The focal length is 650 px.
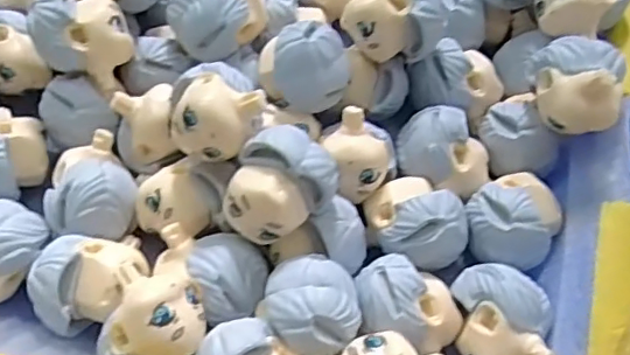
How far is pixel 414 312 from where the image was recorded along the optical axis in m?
0.154

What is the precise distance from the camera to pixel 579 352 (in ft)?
0.490

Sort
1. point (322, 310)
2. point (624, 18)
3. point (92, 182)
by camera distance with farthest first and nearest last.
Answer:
1. point (624, 18)
2. point (92, 182)
3. point (322, 310)

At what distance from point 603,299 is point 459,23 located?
0.310 ft

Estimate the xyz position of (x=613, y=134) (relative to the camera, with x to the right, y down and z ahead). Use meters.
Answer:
(0.078, -0.011, 0.174)

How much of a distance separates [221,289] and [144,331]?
0.022m

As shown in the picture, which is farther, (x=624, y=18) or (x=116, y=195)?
(x=624, y=18)

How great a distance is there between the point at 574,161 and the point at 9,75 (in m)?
0.162

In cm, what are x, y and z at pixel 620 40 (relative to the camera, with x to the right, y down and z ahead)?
(8.8, -4.0, 19.4)

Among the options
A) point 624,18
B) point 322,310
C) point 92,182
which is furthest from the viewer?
point 624,18

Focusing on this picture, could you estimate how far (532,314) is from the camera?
0.155 metres

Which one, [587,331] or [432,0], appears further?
[432,0]

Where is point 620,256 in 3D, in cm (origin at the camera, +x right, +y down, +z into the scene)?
(7.2, 1.9, 15.7)

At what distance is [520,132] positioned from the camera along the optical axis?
0.181 meters

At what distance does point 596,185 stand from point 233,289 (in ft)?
0.316

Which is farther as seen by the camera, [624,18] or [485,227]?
[624,18]

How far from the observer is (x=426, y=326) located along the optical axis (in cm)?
15.5

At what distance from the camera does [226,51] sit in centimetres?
18.4

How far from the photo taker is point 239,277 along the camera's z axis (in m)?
0.155

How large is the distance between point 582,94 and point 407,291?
66 millimetres

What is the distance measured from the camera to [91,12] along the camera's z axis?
173mm

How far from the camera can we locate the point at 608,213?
0.163 metres

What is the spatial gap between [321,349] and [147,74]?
0.307 ft
